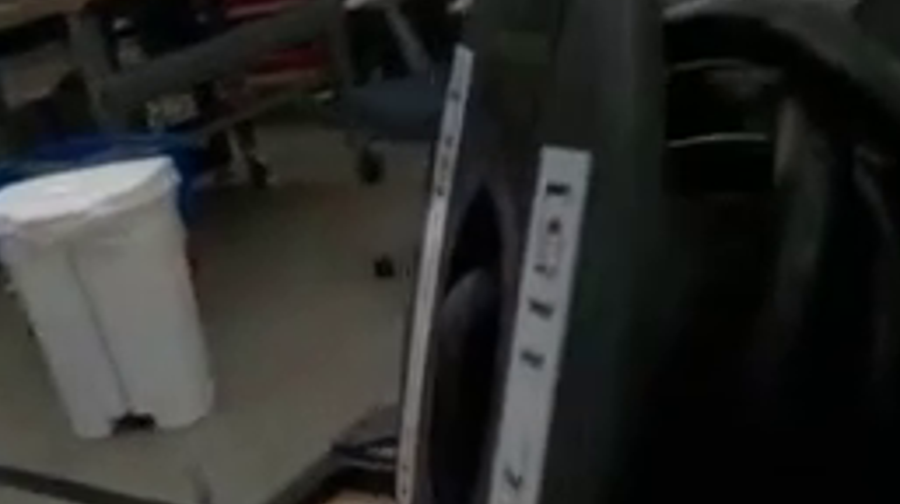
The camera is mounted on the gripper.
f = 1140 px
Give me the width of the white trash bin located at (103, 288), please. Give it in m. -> 0.40
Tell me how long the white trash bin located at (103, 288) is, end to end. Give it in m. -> 0.62
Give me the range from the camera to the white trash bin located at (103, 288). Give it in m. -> 2.60
